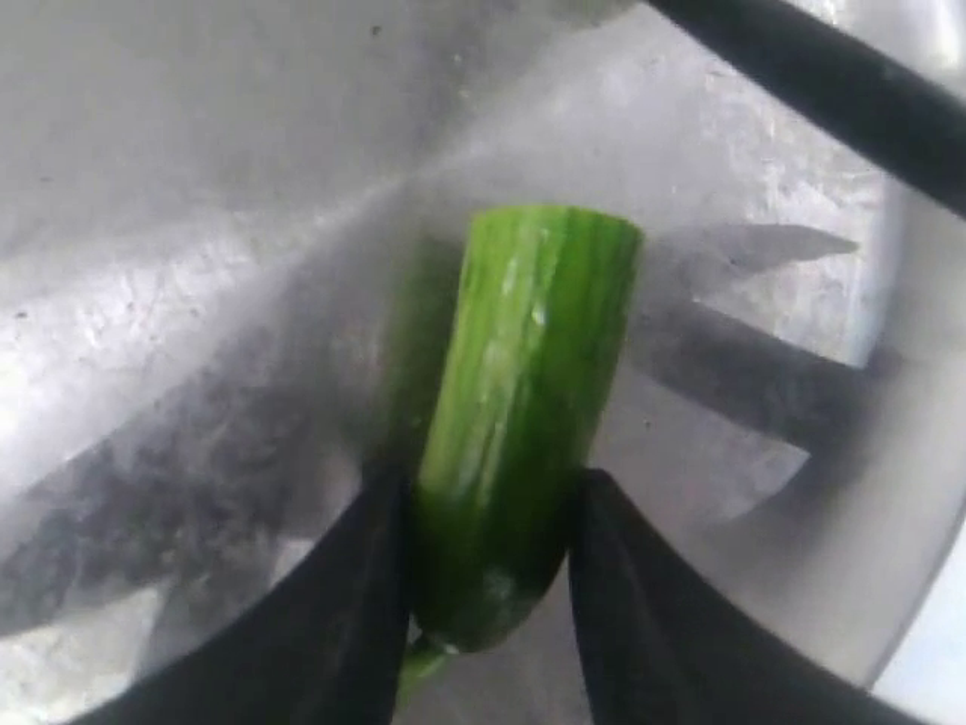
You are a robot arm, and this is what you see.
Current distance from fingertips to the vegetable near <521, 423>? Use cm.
2.8
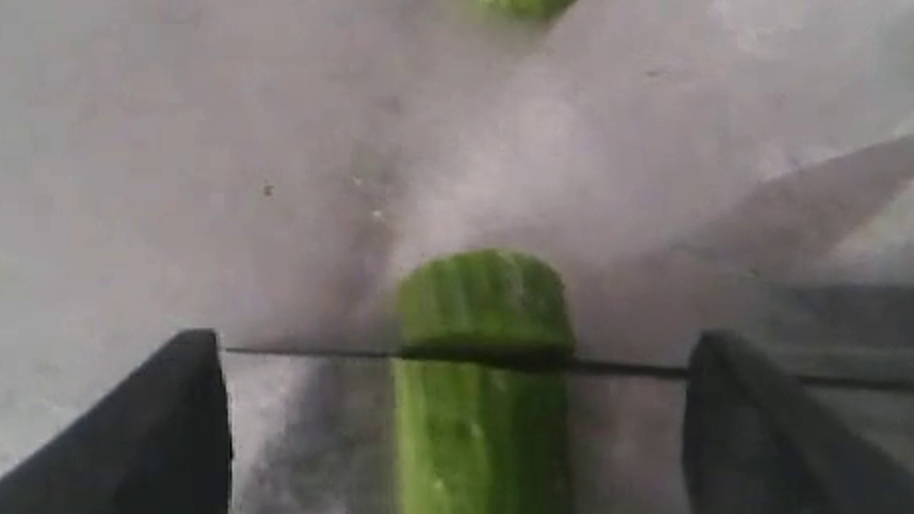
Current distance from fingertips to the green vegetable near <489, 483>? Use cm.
1.5
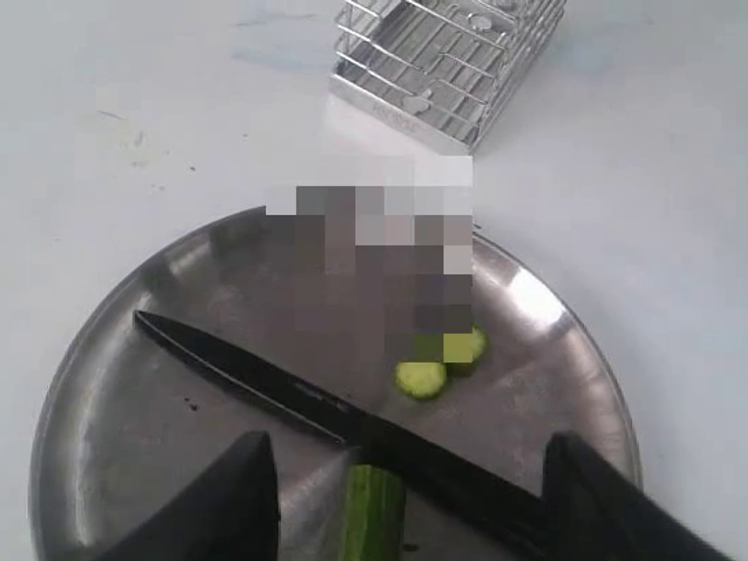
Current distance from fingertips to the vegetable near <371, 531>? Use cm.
16.7
